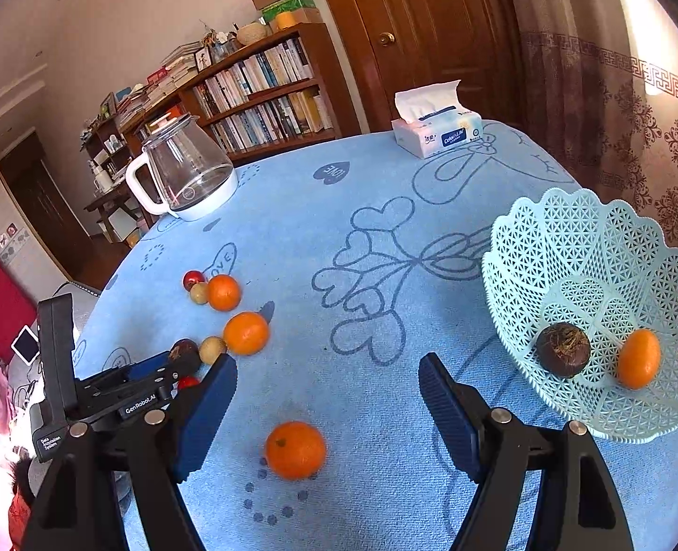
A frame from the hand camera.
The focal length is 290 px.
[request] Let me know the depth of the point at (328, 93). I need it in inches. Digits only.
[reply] 42.1
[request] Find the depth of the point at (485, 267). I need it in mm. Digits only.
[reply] 171
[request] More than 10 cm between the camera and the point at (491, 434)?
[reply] Nope.
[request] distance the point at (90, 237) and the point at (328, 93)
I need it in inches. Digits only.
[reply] 178.4
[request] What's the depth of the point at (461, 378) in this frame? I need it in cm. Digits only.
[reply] 18.0
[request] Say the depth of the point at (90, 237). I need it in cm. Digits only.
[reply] 334.6
